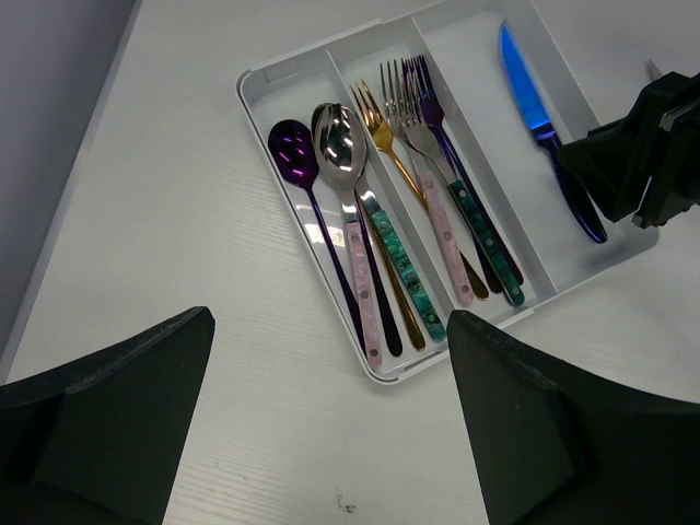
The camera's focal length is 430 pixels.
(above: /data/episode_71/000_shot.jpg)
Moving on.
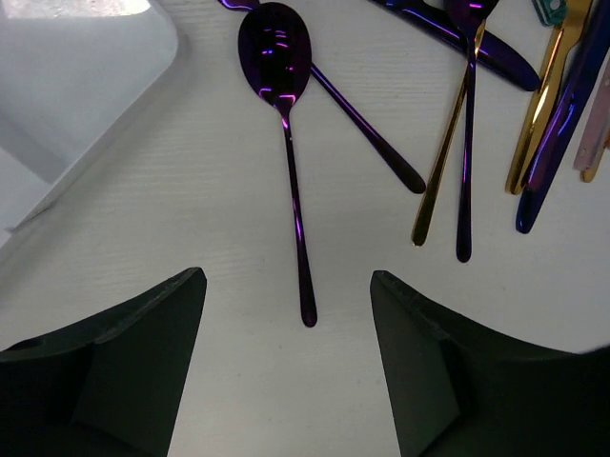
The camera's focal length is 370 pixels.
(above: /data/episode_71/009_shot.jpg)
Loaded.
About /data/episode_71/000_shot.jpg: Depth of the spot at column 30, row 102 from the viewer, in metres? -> approximately 0.350 m
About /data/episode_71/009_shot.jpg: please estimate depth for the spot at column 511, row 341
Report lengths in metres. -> approximately 0.078 m
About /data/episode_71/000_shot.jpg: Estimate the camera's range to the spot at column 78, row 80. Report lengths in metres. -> approximately 0.368 m
